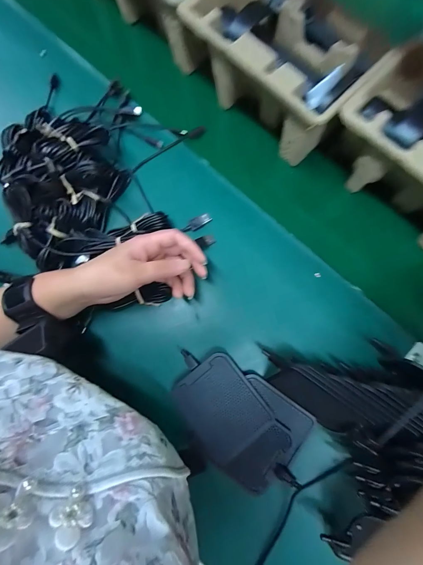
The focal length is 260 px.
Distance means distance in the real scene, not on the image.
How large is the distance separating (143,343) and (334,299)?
0.817 feet

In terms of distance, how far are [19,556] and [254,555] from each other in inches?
10.24

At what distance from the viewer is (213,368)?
1.017 feet

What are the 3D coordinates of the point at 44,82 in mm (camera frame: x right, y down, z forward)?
(-281, -339, 447)

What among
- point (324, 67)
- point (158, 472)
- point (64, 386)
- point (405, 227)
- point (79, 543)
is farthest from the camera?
point (405, 227)

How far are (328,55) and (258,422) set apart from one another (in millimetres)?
433

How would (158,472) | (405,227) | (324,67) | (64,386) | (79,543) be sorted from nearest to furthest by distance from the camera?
1. (79,543)
2. (158,472)
3. (64,386)
4. (324,67)
5. (405,227)

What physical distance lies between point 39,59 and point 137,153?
0.25m

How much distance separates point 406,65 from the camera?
28.6cm

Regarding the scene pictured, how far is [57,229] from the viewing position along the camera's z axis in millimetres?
336

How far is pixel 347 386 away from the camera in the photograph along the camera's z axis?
9.87 inches

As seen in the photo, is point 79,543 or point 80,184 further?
point 80,184

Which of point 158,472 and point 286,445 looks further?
point 286,445

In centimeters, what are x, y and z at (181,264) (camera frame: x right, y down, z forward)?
(-3.1, -2.0, 28.7)

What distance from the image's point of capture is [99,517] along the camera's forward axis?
0.17 m

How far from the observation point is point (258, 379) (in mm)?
311

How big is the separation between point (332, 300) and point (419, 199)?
6.83 inches

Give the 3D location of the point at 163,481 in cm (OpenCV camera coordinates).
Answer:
(-3.2, 13.3, 18.9)

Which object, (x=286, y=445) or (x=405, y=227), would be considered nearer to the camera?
(x=286, y=445)

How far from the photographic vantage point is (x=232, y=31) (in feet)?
1.02

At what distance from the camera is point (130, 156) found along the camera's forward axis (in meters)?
0.38

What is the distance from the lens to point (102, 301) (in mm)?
297

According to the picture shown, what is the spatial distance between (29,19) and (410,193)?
0.66m
